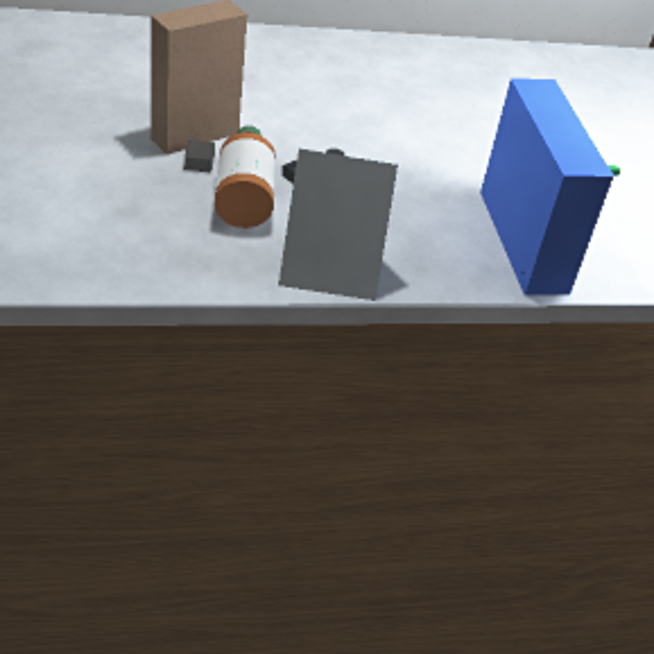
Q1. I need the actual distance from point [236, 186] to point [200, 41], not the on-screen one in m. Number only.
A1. 0.183

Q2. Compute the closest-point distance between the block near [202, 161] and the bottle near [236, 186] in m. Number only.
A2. 0.012

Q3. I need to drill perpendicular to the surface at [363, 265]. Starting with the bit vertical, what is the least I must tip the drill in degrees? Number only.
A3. 60

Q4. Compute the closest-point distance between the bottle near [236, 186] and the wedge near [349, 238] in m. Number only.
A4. 0.027

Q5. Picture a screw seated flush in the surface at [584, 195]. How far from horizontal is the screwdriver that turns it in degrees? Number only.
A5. 0

